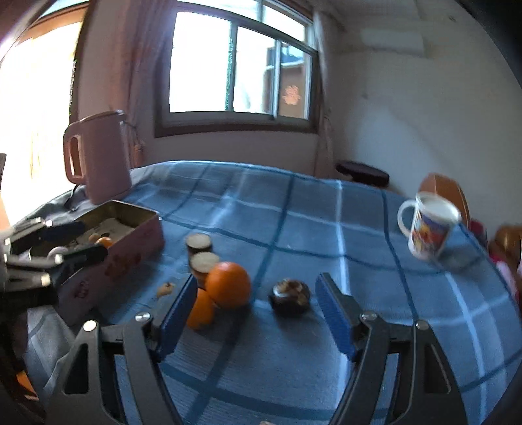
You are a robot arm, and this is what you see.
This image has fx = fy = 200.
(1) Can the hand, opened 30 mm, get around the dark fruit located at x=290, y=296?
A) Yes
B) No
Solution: B)
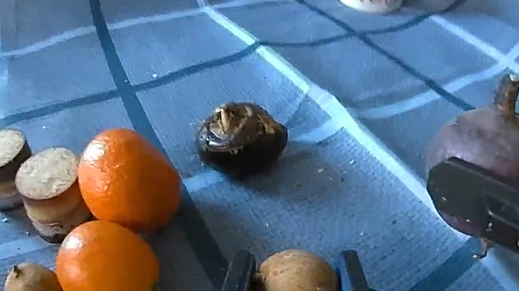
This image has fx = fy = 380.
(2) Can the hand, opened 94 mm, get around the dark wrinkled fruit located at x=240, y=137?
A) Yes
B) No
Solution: A)
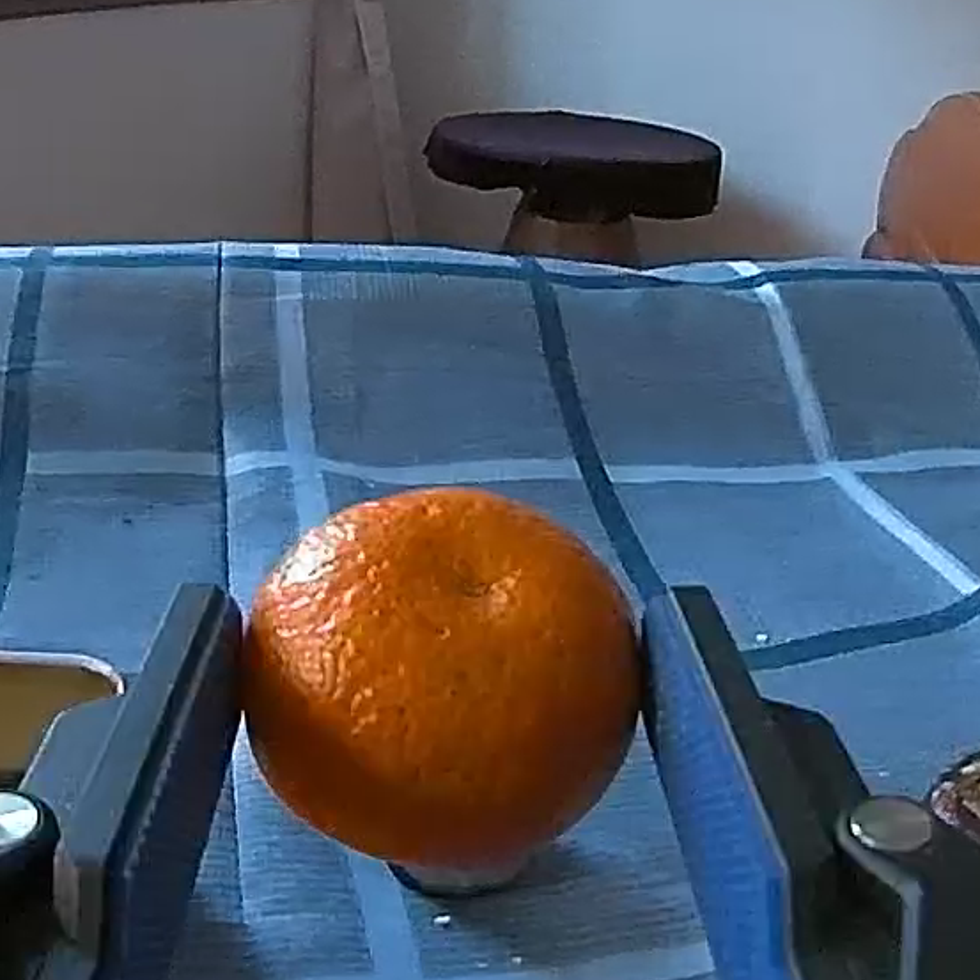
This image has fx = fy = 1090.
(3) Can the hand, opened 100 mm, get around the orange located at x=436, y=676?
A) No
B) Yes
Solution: B)
